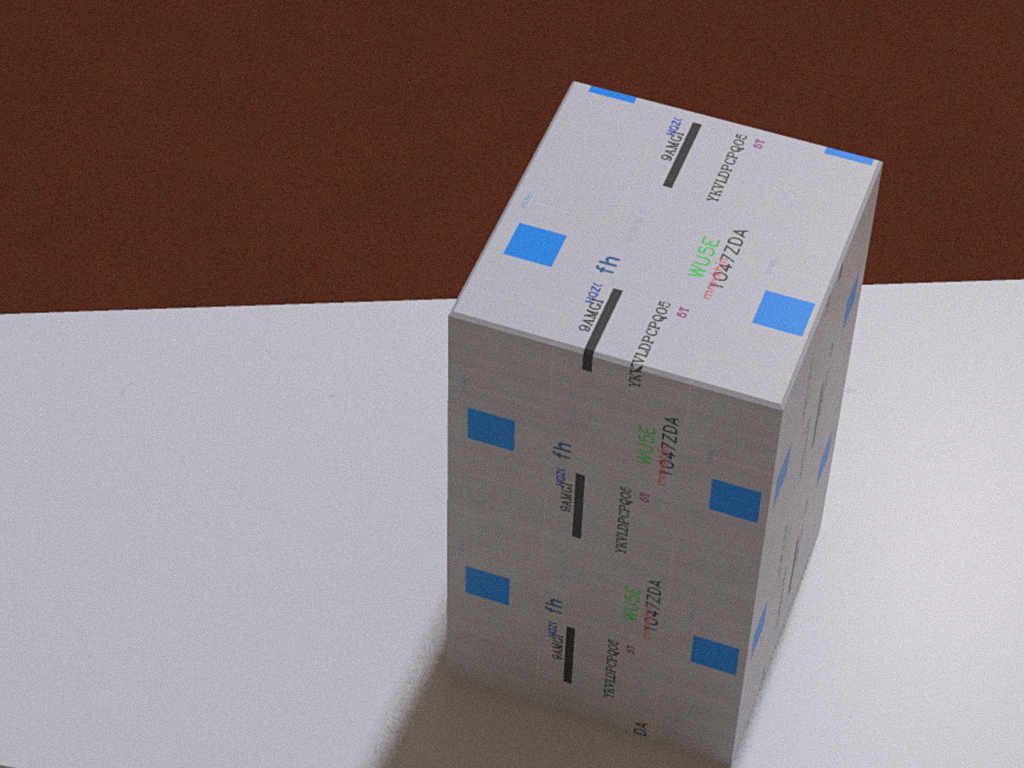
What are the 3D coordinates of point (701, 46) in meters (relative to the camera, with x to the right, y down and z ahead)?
(0.124, -0.220, 1.744)

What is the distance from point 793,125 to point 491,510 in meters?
1.16

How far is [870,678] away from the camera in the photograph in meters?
0.61

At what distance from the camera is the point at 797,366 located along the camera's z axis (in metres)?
0.51

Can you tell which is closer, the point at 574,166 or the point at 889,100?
the point at 574,166

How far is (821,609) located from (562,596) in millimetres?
82

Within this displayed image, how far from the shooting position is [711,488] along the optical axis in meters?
0.53

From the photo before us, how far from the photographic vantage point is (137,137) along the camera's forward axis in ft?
5.49

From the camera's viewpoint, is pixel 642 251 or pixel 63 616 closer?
pixel 642 251

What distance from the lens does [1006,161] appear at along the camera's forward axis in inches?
66.01

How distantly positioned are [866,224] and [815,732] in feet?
0.40

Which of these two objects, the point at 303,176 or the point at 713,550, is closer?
the point at 713,550

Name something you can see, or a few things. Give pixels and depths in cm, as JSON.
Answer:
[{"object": "box", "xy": [648, 414], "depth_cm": 52.2}]

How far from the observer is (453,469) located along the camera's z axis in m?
0.56

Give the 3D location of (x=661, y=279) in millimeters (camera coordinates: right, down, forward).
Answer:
(30, -21, 529)

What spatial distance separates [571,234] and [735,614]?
8.8cm

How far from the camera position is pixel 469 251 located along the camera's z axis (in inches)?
63.53

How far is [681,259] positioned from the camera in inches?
20.96
